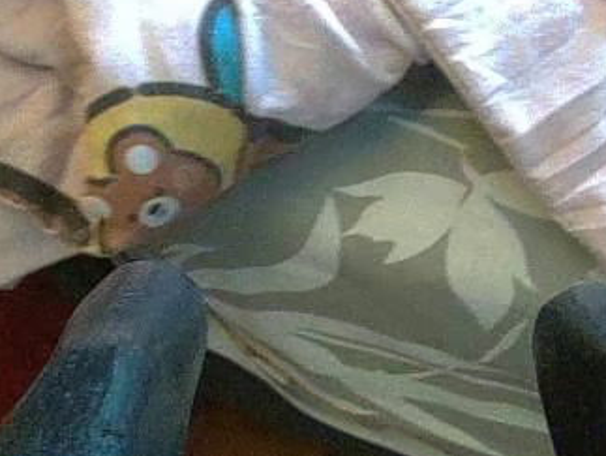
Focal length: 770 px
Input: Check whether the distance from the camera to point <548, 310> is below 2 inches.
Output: no
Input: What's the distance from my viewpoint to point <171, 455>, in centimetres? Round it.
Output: 8 centimetres
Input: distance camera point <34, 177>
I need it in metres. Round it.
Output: 0.27 metres
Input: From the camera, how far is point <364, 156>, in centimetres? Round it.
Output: 27 centimetres
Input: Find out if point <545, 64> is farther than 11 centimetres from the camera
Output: yes
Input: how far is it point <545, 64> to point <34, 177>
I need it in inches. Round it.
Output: 7 inches
